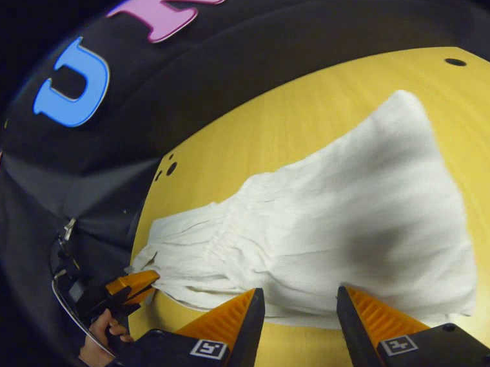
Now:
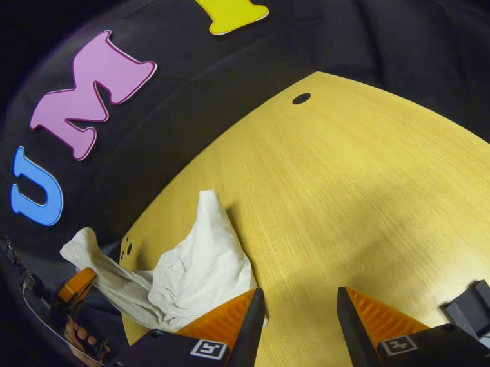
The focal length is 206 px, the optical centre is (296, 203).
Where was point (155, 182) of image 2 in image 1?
[239, 93]
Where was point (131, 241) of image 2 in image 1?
[176, 159]
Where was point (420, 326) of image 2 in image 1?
on the gripper
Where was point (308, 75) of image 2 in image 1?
[447, 46]
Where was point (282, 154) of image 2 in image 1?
[452, 104]
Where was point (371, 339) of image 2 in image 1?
on the gripper
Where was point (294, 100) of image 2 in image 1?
[442, 61]
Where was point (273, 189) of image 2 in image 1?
[453, 137]
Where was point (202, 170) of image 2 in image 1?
[318, 91]
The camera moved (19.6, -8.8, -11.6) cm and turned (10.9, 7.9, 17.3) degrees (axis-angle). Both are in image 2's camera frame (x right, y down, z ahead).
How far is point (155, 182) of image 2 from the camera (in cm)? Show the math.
Same point in image 1: (239, 93)
Lens distortion: too large to triangulate
Depth ≈ 58.8 cm
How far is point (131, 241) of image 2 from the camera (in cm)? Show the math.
Same point in image 1: (176, 159)
Lens distortion: too large to triangulate
Depth ≈ 62.8 cm
